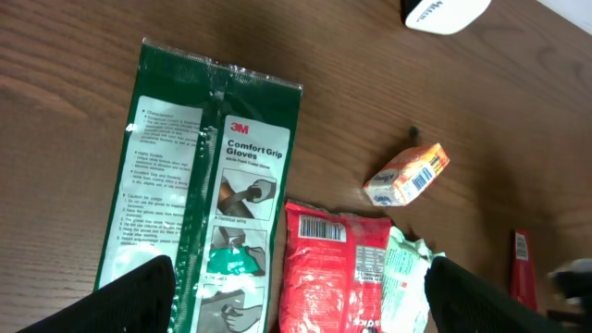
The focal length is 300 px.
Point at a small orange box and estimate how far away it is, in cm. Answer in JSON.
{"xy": [412, 170], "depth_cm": 28.0}
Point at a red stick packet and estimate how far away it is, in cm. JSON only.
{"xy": [329, 303], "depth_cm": 25.9}
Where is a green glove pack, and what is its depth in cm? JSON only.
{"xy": [210, 128], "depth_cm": 25.3}
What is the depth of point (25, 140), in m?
0.217
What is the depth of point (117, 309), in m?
0.068
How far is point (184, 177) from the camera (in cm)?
24.4
